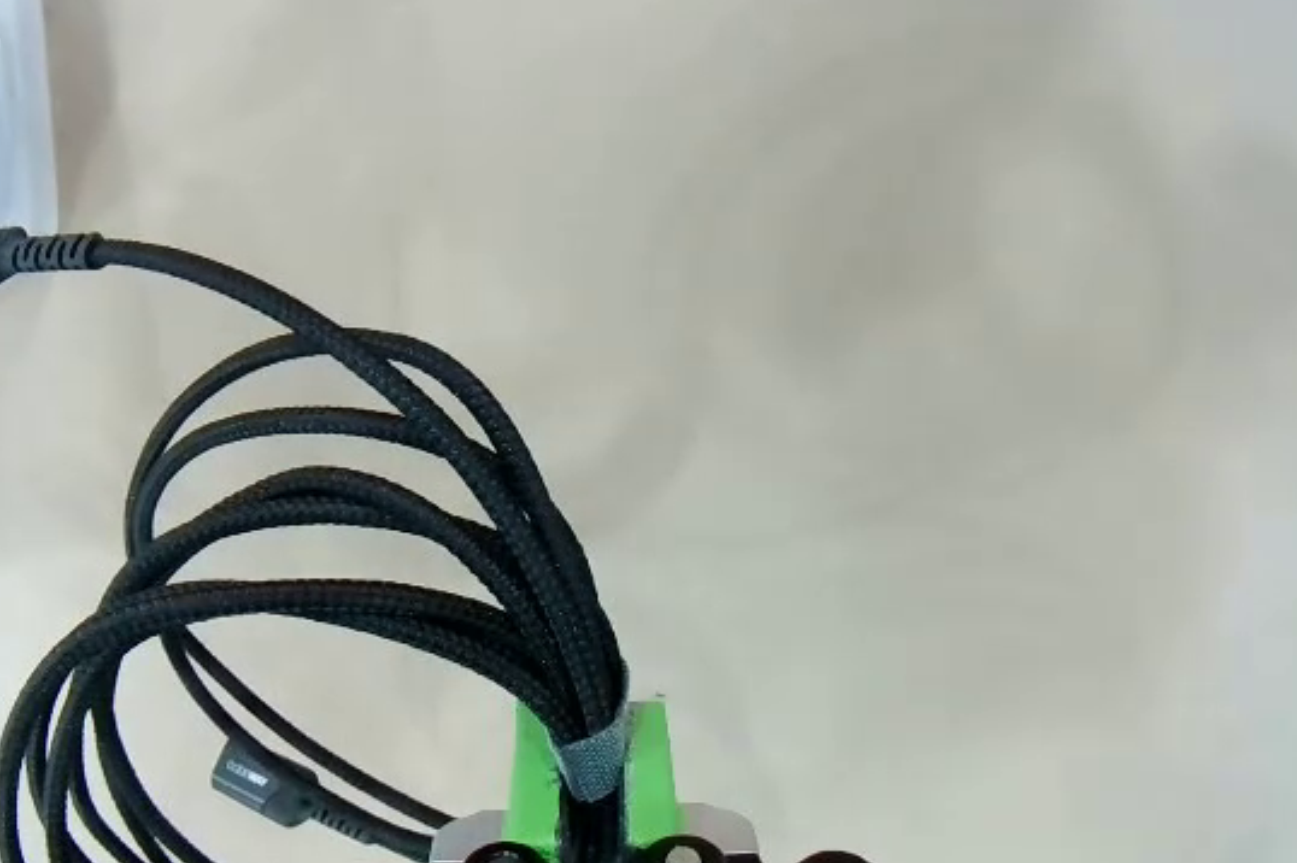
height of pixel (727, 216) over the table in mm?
0

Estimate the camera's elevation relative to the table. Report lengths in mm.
268

